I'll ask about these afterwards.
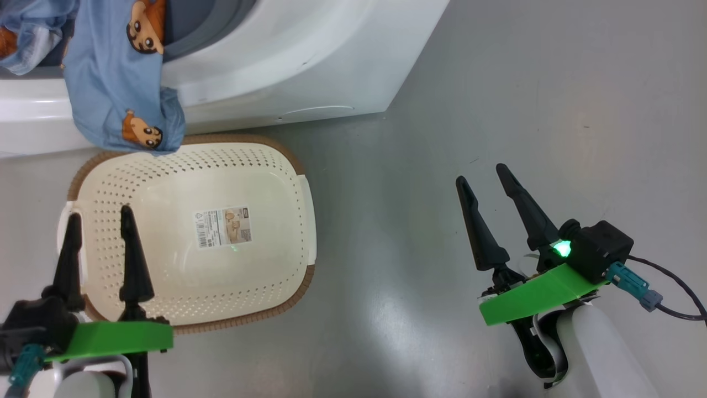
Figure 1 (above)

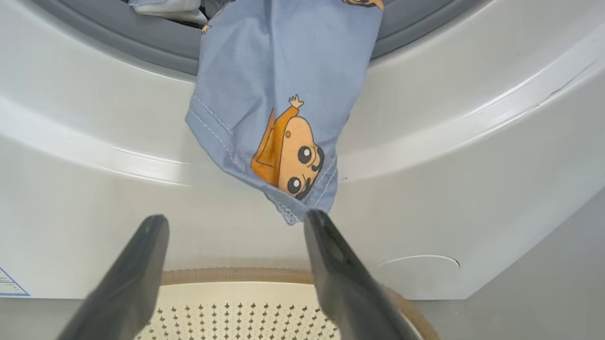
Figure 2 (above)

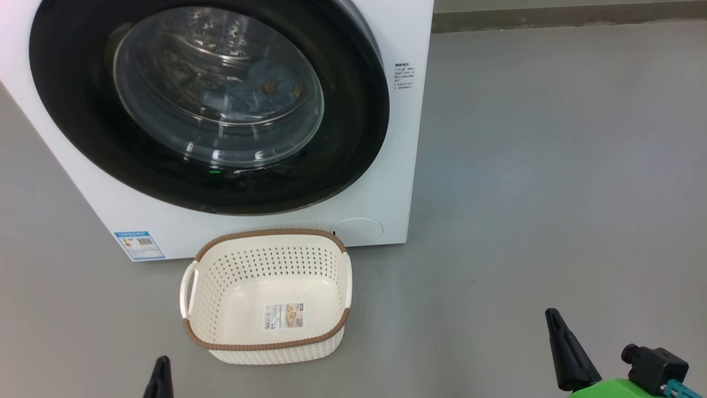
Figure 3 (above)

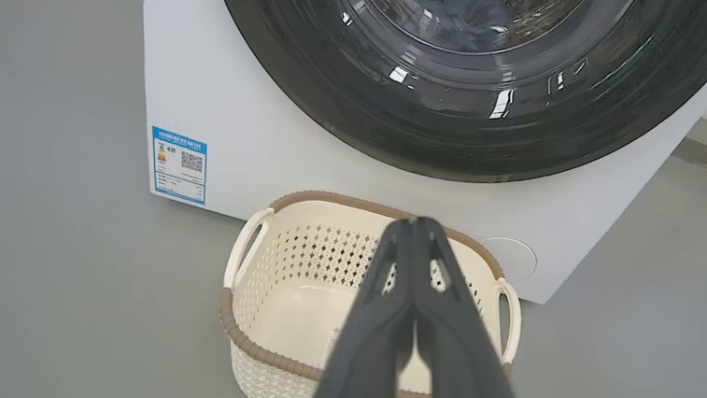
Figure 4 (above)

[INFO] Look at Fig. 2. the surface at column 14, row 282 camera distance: 0.30 m
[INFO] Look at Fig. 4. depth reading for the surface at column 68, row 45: 0.85 m
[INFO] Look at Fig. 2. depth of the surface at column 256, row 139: 0.16 m
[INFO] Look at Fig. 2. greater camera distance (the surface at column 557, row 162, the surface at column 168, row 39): the surface at column 557, row 162
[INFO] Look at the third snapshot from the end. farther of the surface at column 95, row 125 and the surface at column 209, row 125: the surface at column 95, row 125
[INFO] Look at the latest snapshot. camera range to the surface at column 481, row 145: 0.45 m
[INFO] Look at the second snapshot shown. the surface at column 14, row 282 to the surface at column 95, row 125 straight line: 0.24 m
